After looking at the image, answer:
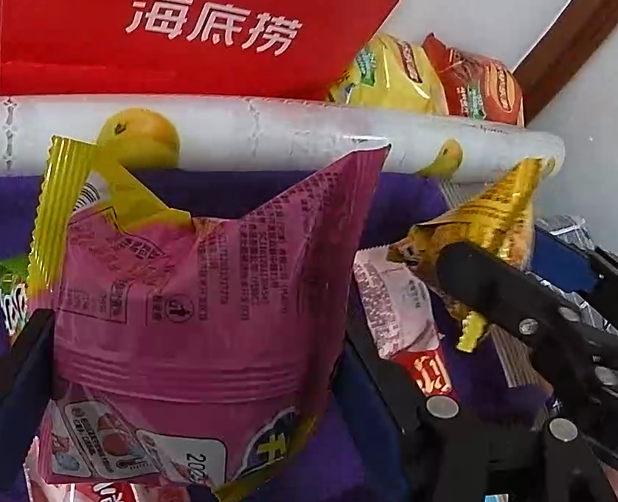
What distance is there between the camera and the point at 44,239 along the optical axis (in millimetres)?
105

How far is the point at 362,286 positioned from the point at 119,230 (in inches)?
7.80

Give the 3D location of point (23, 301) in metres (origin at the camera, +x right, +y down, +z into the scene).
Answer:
(-0.103, 0.021, 0.142)

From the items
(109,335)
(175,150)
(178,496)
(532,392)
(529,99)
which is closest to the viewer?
(109,335)

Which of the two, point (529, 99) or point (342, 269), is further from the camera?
point (529, 99)

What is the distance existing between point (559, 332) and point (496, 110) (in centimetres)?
45.9

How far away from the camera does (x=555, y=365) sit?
116 mm

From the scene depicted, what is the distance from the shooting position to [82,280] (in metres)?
0.087

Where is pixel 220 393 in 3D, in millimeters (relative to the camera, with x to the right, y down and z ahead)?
(-17, 29, 87)

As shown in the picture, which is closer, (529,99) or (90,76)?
(90,76)

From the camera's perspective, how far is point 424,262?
0.604ft

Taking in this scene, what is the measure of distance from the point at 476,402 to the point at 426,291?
86mm

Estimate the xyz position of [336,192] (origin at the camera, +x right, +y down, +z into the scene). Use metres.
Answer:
(0.007, -0.014, 0.106)

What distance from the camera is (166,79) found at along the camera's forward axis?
0.760 feet

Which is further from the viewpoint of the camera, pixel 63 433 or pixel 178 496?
pixel 178 496

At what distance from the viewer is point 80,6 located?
0.167 metres

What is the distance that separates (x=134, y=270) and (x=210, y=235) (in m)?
0.018

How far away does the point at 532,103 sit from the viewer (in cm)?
64.0

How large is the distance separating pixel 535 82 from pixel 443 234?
589 mm

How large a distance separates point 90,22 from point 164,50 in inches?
1.79

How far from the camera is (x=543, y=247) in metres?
0.185

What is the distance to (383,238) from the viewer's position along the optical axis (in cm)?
31.1

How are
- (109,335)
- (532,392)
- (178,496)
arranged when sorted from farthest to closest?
(532,392)
(178,496)
(109,335)
